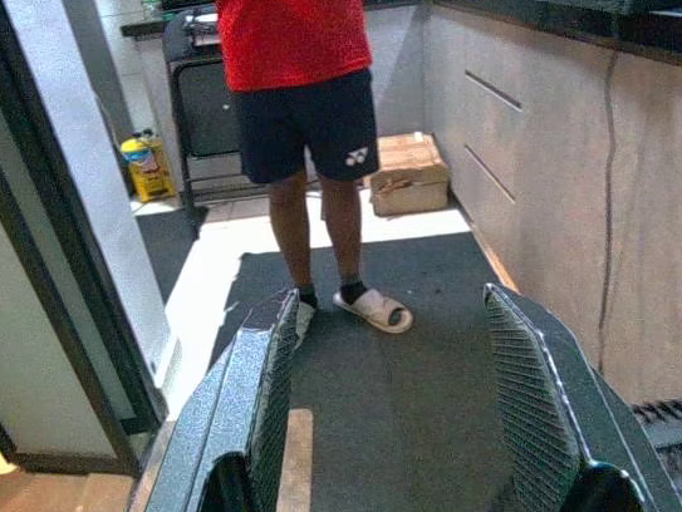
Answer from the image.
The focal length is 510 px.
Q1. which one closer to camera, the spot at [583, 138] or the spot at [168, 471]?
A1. The spot at [168, 471] is nearer the lens.

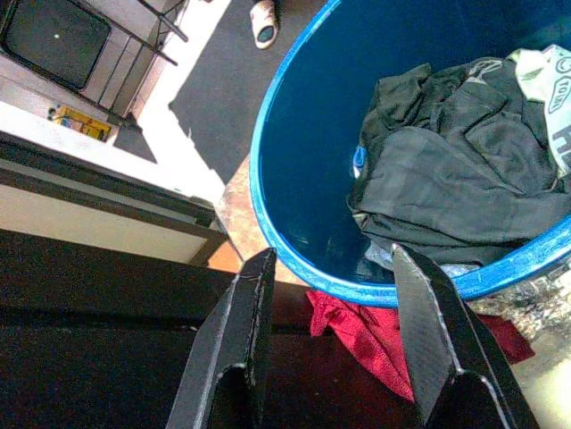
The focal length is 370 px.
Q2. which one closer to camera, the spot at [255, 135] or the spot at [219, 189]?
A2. The spot at [255, 135] is nearer the lens.

